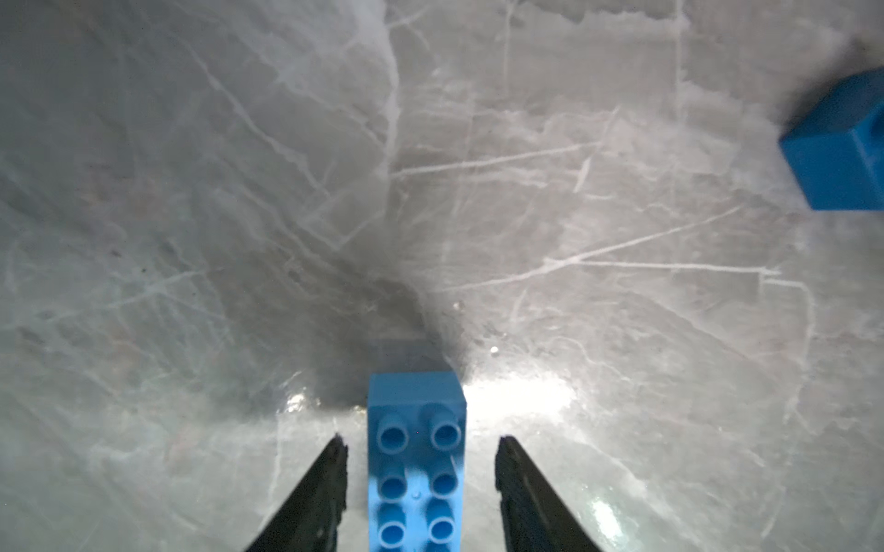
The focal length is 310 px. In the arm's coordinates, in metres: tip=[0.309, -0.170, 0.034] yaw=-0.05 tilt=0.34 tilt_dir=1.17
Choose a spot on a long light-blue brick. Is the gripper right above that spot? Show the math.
Long light-blue brick: pixel (415, 458)
Going straight down, the gripper lands at: (427, 452)
Error right in the picture: about -0.003 m
Error up in the picture: about -0.001 m
Picture right, in the arm's axes = (cos(yaw), sin(yaw)) = (cos(-0.05), sin(-0.05)) = (0.999, -0.050)
Picture up, in the arm's axes = (-sin(yaw), cos(yaw)) = (0.050, 0.999)
Move = error right * picture right + error up * picture up = -0.003 * (0.999, -0.050) + (-0.001) * (0.050, 0.999) = (-0.003, -0.001) m
Goal = tip + move = (0.309, -0.170) + (-0.003, -0.001) = (0.306, -0.171) m
Distance to move = sqrt((-0.003)^2 + (-0.001)^2) = 0.003 m
Lined up (within 0.02 m)? 0.003 < 0.02, so yes
